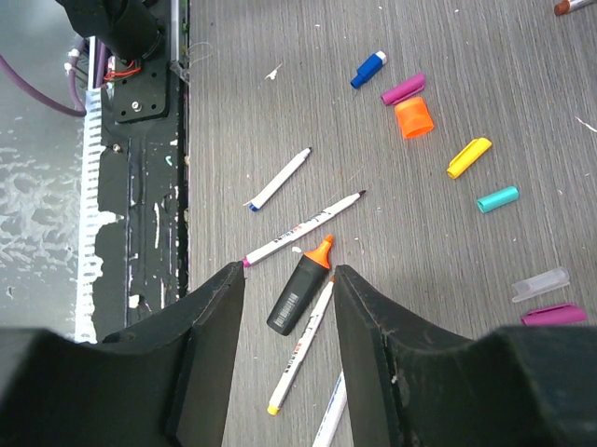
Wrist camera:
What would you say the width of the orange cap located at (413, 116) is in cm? 3
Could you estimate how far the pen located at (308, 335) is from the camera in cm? 33
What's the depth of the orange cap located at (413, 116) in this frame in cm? 33
